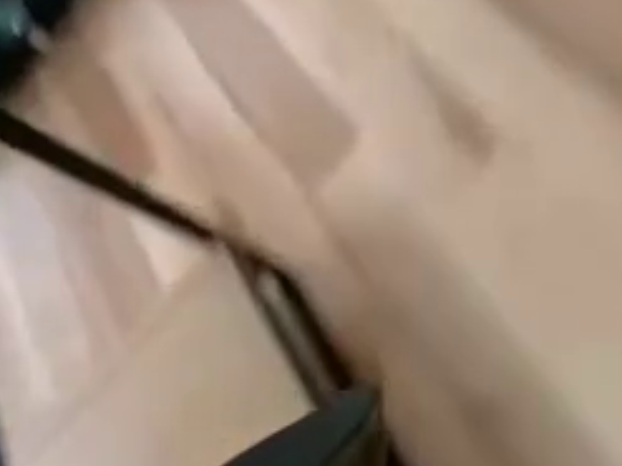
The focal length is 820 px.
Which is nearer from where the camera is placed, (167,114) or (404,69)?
(404,69)

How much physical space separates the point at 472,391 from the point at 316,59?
0.215 metres

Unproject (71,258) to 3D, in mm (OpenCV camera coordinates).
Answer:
(-136, 16, 525)

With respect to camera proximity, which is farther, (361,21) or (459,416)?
(361,21)

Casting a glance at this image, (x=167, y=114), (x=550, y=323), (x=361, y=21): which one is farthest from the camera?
(x=167, y=114)

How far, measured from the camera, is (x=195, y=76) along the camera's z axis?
0.515m

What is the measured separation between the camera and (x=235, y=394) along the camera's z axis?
333mm

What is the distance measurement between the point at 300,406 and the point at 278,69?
0.223 meters

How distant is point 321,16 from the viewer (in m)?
0.461

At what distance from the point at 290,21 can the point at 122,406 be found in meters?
0.228

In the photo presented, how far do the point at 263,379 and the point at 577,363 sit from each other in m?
0.122

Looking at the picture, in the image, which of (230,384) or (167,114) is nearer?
(230,384)

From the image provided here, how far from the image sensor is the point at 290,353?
1.064 feet

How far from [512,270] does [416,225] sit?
0.056m

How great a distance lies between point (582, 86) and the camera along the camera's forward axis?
0.332m

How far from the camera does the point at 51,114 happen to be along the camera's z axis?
1.988 feet

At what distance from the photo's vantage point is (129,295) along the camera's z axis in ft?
1.561

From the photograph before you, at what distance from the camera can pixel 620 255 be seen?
0.957ft

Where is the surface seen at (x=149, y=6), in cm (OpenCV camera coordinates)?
(-9.9, -14.6, 57.9)

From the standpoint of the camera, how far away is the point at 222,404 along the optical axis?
337 millimetres

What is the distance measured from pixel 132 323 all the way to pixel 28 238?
134mm

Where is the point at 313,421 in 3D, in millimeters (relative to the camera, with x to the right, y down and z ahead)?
(1, 21, 92)

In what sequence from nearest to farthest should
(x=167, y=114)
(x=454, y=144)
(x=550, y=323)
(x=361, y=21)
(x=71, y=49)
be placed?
1. (x=550, y=323)
2. (x=454, y=144)
3. (x=361, y=21)
4. (x=167, y=114)
5. (x=71, y=49)
